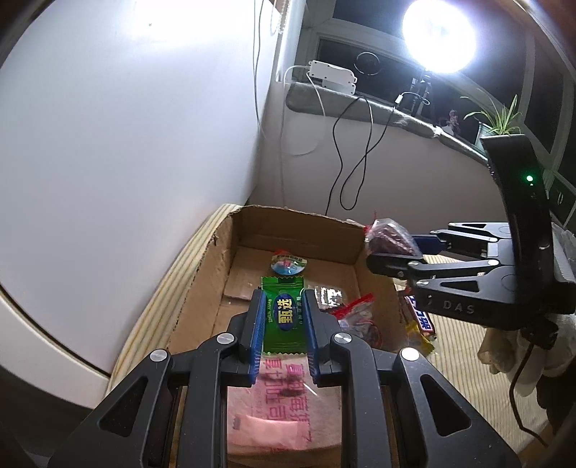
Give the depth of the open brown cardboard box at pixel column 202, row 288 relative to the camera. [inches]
Its depth is about 6.9 in.
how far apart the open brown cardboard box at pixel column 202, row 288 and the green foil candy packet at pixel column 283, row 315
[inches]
roughly 3.6 in
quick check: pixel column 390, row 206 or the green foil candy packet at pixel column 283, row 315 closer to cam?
The green foil candy packet at pixel column 283, row 315 sits closer.
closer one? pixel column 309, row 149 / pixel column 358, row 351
I'd say pixel column 358, row 351.
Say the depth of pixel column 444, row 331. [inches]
I'd estimate 8.6 in.
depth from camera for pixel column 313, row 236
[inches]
About 10.6 in.
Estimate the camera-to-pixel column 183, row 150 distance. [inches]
Its depth is about 8.9 in.
